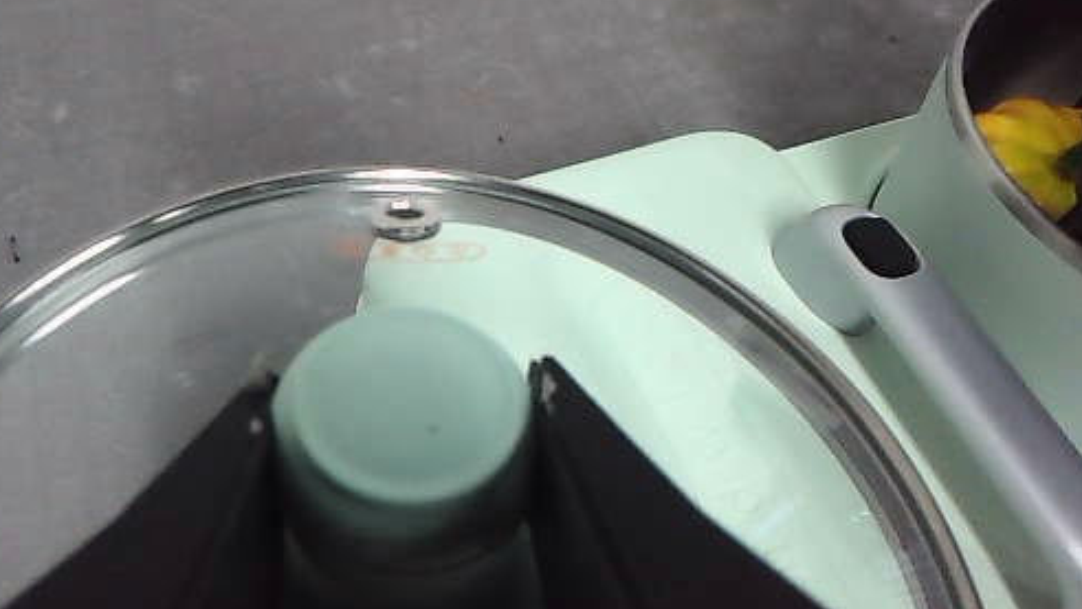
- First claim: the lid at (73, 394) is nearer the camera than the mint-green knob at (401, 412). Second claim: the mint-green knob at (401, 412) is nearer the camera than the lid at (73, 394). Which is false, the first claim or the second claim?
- the first claim
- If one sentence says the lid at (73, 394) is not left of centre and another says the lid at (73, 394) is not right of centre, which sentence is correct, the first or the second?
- the second
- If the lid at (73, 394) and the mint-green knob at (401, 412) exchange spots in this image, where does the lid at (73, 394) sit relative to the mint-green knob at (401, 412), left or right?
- right
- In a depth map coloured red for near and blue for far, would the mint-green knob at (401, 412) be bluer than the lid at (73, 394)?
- no
